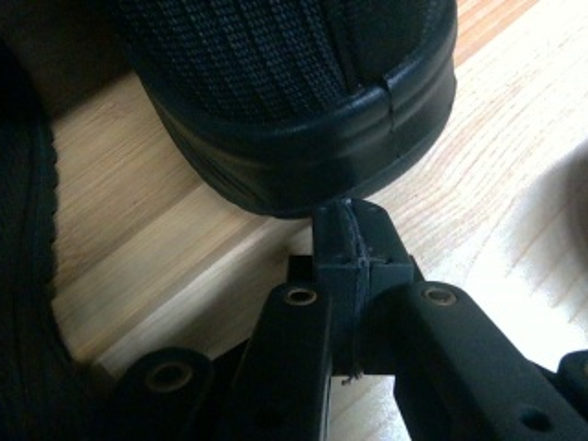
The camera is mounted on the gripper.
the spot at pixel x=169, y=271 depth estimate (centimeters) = 12.9
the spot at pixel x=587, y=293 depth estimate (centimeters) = 11.5
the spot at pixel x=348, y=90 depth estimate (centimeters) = 8.7
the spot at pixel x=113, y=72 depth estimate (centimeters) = 15.2
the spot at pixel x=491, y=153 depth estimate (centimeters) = 13.1
